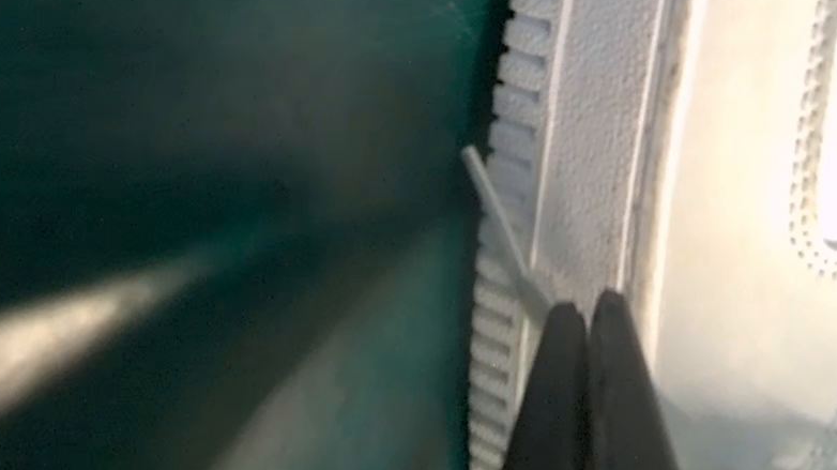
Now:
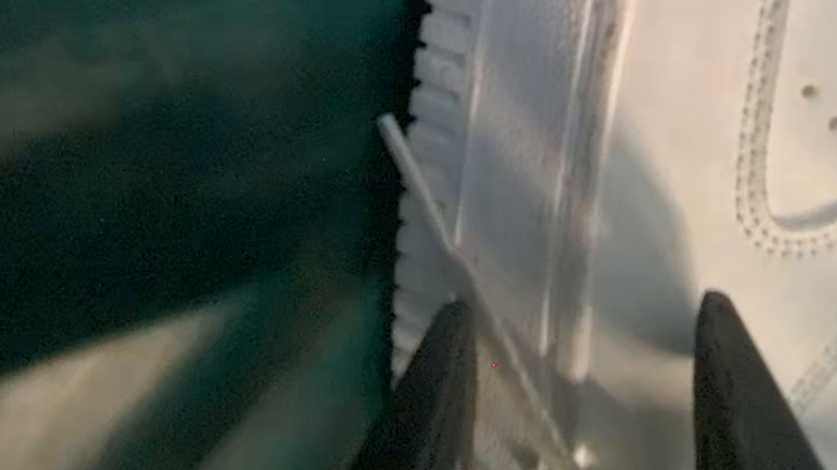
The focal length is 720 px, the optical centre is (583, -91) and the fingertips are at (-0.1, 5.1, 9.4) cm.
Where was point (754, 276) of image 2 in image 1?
[806, 295]
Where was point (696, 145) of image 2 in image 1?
[752, 173]
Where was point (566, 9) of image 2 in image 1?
[633, 50]
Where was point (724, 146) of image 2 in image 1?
[778, 174]
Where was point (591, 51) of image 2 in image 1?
[656, 88]
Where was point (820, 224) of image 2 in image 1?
out of view
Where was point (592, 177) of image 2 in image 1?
[657, 203]
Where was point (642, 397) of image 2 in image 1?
[704, 406]
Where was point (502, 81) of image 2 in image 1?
[574, 117]
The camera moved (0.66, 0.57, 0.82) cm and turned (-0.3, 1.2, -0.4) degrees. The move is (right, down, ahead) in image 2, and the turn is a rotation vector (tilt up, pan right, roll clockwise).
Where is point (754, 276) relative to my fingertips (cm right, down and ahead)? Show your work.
Match in image 1: (806, 295)
Lens distortion: small
Corrected for the turn = (806, 295) rotated by (0.3, -1.2, 0.4) degrees = (786, 289)
Shift in x = 786 - 754 = 32 px
Pixels from centre = 786 - 583 = 203 px
Depth = (focal length * move right - pixels from centre * move ahead) / shift = (720 * 0.66 - 203 * 0.82) / 32 = (475.2 - 166.46) / 32 = 308.74 / 32 = 9.6 cm
Right of the camera: about 2.3 cm
Down from the camera: about 4.6 cm
Offset = (right, down, depth) - fingertips = (2.3, 4.6, 9.6) - (-0.1, 5.1, 9.4) = (2.4, -0.5, 0.2) cm
Between the fingers? maybe
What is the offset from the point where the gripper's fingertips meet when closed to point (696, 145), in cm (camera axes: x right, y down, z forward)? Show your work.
Match in image 1: (752, 173)
Lens distortion: small
Corrected for the turn = (752, 173) rotated by (0.3, -1.2, 0.4) degrees = (734, 169)
Shift in x = 734 - 696 = 38 px
Pixels from centre = 734 - 583 = 151 px
Depth = (focal length * move right - pixels from centre * move ahead) / shift = (720 * 0.66 - 151 * 0.82) / 38 = (475.2 - 123.82) / 38 = 351.38 / 38 = 9.2 cm
Right of the camera: about 1.5 cm
Down from the camera: about 2.8 cm
Offset = (right, down, depth) - fingertips = (1.5, 2.8, 9.2) - (-0.1, 5.1, 9.4) = (1.6, -2.3, -0.2) cm
Between the fingers? no
